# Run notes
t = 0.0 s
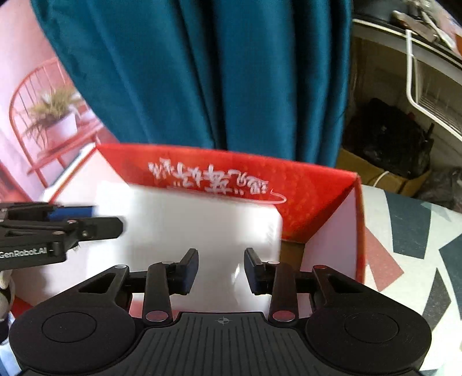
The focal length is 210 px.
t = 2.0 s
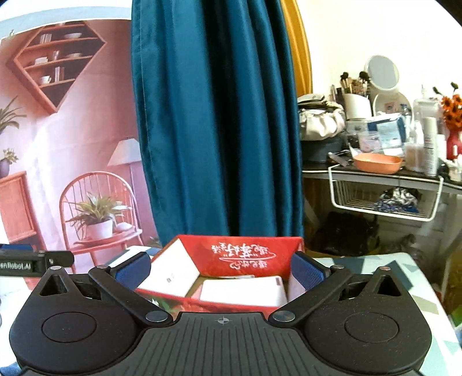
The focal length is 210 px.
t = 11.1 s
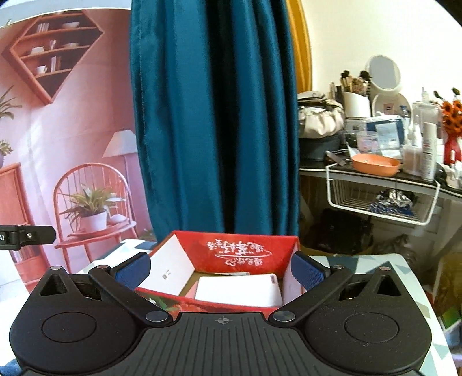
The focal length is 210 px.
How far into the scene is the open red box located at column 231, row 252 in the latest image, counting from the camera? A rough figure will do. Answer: roughly 502mm
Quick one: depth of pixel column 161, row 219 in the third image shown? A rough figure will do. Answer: roughly 705mm
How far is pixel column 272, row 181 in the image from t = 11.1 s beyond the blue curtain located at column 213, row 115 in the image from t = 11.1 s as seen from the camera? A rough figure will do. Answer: roughly 88mm
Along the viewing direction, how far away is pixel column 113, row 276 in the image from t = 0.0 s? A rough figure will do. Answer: roughly 79mm
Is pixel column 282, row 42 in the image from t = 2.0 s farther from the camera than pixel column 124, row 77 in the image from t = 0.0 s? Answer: yes
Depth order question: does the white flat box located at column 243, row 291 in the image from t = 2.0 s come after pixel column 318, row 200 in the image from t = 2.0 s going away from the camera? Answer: no
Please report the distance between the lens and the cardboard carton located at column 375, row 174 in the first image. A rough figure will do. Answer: roughly 486mm
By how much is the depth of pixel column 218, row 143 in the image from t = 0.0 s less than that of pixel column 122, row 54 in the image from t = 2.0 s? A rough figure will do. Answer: 465mm
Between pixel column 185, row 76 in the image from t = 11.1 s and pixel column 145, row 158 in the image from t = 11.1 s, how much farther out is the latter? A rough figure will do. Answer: roughly 125mm
